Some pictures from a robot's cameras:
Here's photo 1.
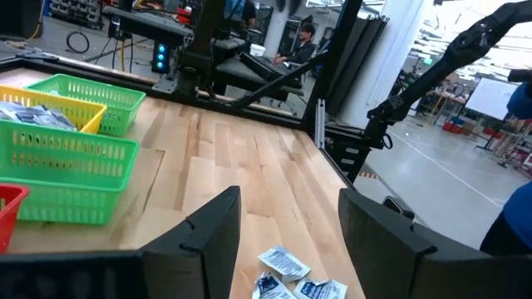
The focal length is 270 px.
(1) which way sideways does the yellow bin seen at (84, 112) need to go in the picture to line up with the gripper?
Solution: right
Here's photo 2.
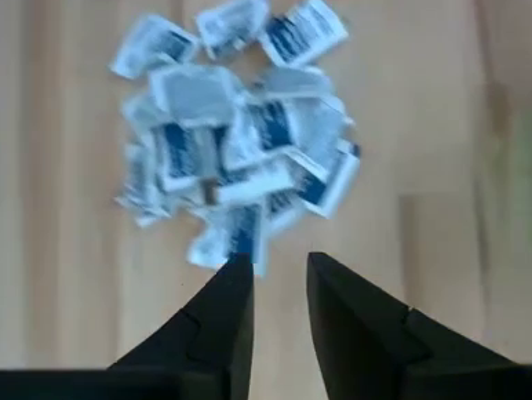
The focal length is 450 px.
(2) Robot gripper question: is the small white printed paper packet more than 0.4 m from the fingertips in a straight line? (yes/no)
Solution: no
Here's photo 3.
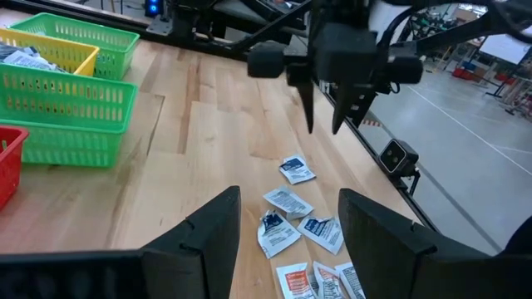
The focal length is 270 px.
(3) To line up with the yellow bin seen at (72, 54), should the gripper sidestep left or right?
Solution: left
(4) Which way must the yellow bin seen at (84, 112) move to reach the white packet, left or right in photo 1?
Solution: right
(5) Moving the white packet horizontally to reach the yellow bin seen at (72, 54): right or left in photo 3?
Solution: left
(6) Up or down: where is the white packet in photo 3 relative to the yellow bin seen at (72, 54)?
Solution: down
